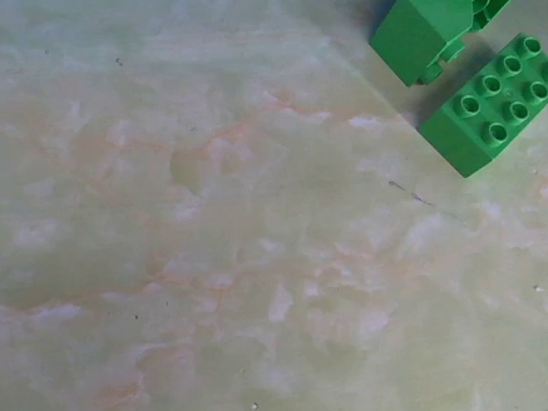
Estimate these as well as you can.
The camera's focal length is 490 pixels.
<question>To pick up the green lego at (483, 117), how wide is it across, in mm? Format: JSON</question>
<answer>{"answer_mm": 30}</answer>
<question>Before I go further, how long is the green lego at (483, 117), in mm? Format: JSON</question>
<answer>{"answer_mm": 65}</answer>
